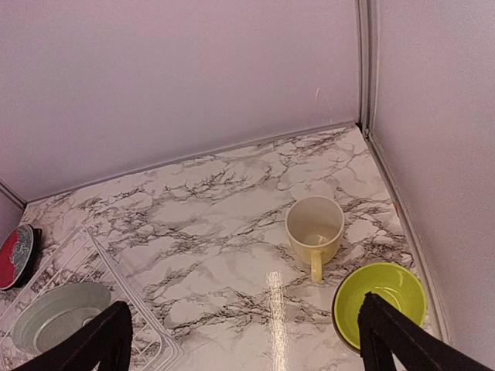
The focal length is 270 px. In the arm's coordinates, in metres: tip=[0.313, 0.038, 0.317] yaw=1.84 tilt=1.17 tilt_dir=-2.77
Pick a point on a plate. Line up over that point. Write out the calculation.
Plate: at (67, 307)
Going straight down, the gripper lands at: (296, 355)
Offset right in the image ≈ -0.297 m
Offset up in the image ≈ 0.038 m
Image right, in the arm's axes = (cos(yaw), sin(yaw)) = (cos(1.84), sin(1.84)) = (-0.266, 0.964)
Image up, in the arm's axes = (-sin(yaw), cos(yaw)) = (-0.964, -0.266)
Move = offset right · image right + offset up · image up = -0.297 · (-0.266, 0.964) + 0.038 · (-0.964, -0.266) = (0.042, -0.296) m
Goal = tip + move = (0.313, 0.038) + (0.042, -0.296) = (0.355, -0.258) m
Length of the move = √(0.042² + (-0.296)²) = 0.299 m
Lined up before the move (within 0.02 m)? 0.299 ≥ 0.02, so no
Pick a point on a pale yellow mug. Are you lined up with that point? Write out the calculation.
Pale yellow mug: at (315, 218)
Going straight down, the gripper lands at: (296, 355)
Offset right in the image ≈ 0.051 m
Offset up in the image ≈ 0.190 m
Image right, in the arm's axes = (cos(yaw), sin(yaw)) = (cos(1.84), sin(1.84)) = (-0.266, 0.964)
Image up, in the arm's axes = (-sin(yaw), cos(yaw)) = (-0.964, -0.266)
Move = offset right · image right + offset up · image up = 0.051 · (-0.266, 0.964) + 0.190 · (-0.964, -0.266) = (-0.197, -0.001) m
Goal = tip + move = (0.313, 0.038) + (-0.197, -0.001) = (0.116, 0.037) m
Length of the move = √((-0.197)² + (-0.001)²) = 0.197 m
Lined up (within 0.02 m)? 0.197 ≥ 0.02, so no
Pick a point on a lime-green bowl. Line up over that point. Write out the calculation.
Lime-green bowl: at (387, 280)
Going straight down, the gripper lands at: (296, 355)
Offset right in the image ≈ 0.132 m
Offset up in the image ≈ 0.072 m
Image right, in the arm's axes = (cos(yaw), sin(yaw)) = (cos(1.84), sin(1.84)) = (-0.266, 0.964)
Image up, in the arm's axes = (-sin(yaw), cos(yaw)) = (-0.964, -0.266)
Move = offset right · image right + offset up · image up = 0.132 · (-0.266, 0.964) + 0.072 · (-0.964, -0.266) = (-0.105, 0.108) m
Goal = tip + move = (0.313, 0.038) + (-0.105, 0.108) = (0.208, 0.146) m
Length of the move = √((-0.105)² + 0.108²) = 0.151 m
Lined up before the move (within 0.02 m)? 0.151 ≥ 0.02, so no
